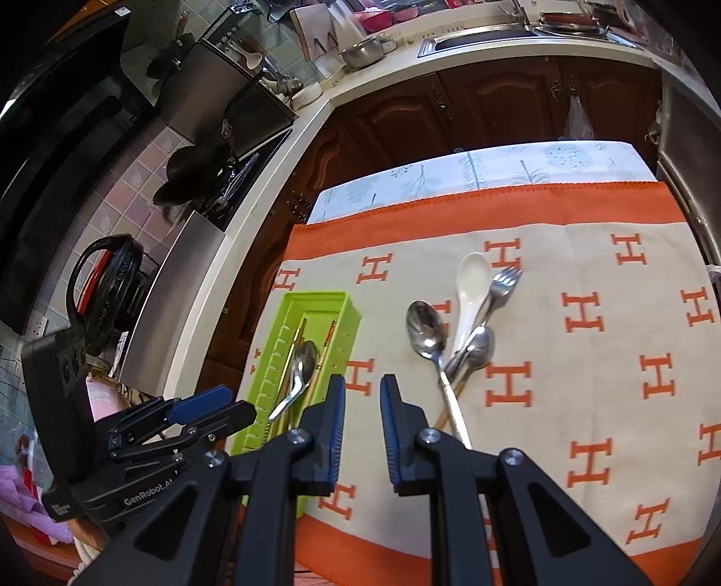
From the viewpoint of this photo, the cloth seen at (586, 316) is 21.3 centimeters away.
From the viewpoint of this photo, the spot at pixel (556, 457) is 17.6 centimeters away.
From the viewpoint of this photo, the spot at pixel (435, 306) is 31.4 centimeters away.
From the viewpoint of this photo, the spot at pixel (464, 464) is 6.7 centimeters away.
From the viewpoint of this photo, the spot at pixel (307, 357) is 35.6 centimeters away.
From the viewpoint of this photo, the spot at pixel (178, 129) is 72.9 centimeters away.
